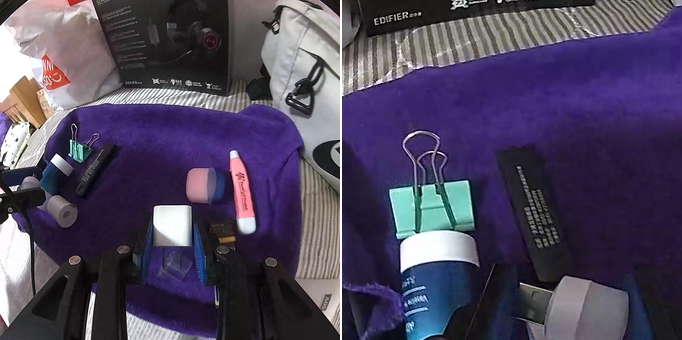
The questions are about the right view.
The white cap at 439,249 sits 5.9 in from the camera.
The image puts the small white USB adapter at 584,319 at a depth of 3.9 in.
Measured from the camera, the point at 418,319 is 5.4 in away.
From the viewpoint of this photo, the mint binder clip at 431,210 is 7.2 in away.
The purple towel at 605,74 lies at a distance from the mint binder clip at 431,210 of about 5.7 in.
